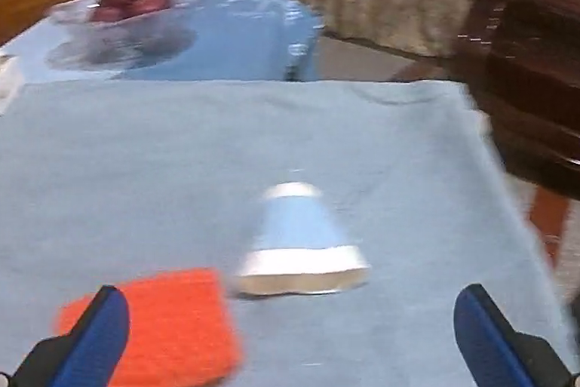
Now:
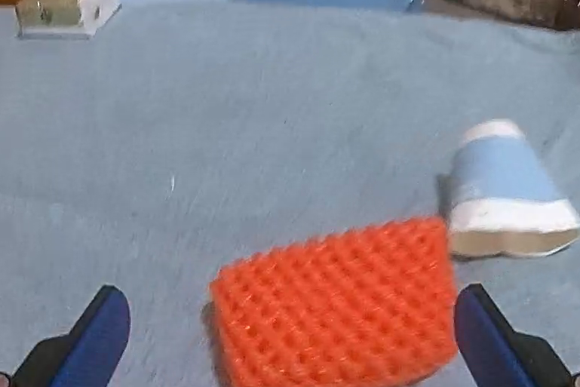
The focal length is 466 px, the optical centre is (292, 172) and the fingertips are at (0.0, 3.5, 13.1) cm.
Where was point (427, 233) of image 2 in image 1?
[205, 278]
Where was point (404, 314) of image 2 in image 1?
[188, 338]
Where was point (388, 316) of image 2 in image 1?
[177, 340]
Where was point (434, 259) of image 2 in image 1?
[211, 298]
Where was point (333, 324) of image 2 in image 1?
[139, 345]
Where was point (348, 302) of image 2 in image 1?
[151, 330]
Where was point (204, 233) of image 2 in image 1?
[72, 281]
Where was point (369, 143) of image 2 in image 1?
[206, 201]
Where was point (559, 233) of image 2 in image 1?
[337, 273]
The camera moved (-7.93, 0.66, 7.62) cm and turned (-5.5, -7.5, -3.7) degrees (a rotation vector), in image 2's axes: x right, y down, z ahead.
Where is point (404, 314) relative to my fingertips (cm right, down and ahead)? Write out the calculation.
Same point in image 1: (188, 338)
Lens distortion: too large to triangulate
Depth by eye ~ 17.8 cm
Right of the camera ~ 4.5 cm
Down from the camera ~ 5.7 cm
Offset = (right, down, depth) - fingertips = (4.5, 5.7, 17.8) - (0.0, 3.5, 13.1) = (4.5, 2.2, 4.7) cm
Would closing now pinch that exact spot? no
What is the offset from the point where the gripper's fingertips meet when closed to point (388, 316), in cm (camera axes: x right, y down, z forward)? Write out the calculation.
Same point in image 1: (177, 340)
Lens distortion: too large to triangulate
Depth by eye ~ 17.7 cm
Right of the camera ~ 3.8 cm
Down from the camera ~ 5.8 cm
Offset = (right, down, depth) - fingertips = (3.8, 5.8, 17.7) - (0.0, 3.5, 13.1) = (3.8, 2.3, 4.6) cm
Would closing now pinch that exact spot? no
